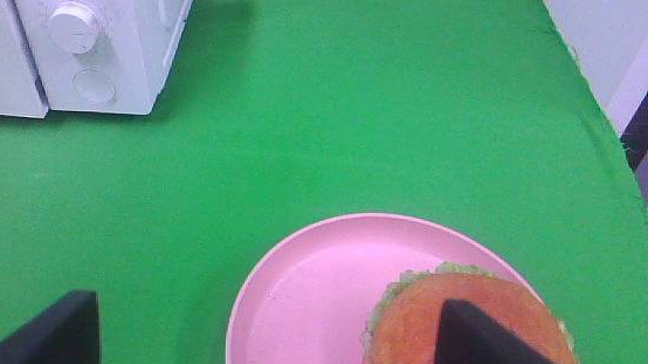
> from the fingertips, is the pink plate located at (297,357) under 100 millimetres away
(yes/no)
no
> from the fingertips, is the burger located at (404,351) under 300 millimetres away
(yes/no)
yes
